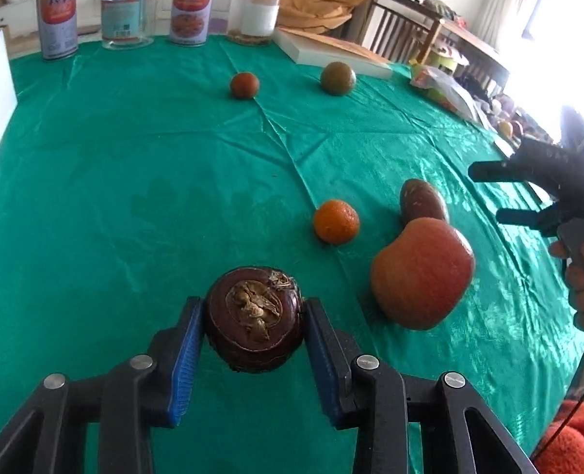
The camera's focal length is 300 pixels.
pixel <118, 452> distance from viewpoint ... 4.0 centimetres
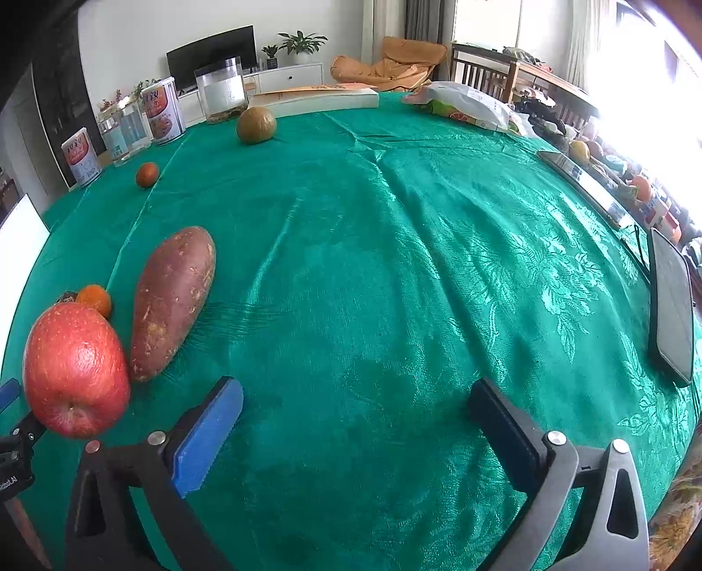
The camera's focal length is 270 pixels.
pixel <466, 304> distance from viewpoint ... 13.8 centimetres
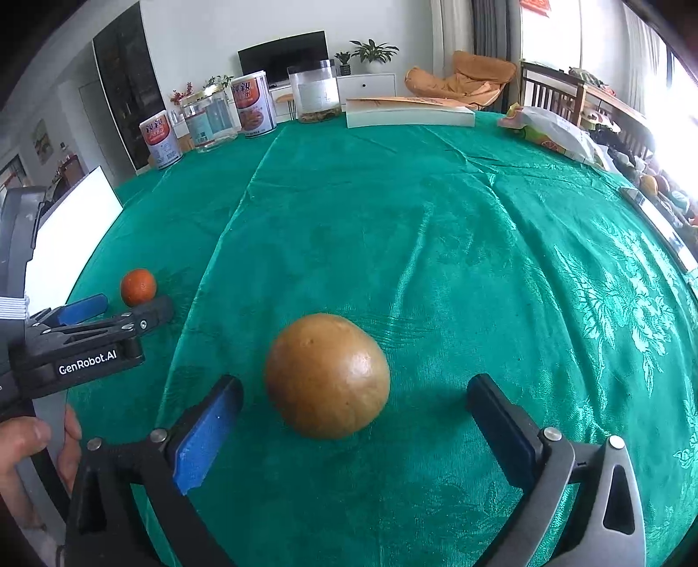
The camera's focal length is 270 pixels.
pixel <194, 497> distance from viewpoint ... 8.7 centimetres
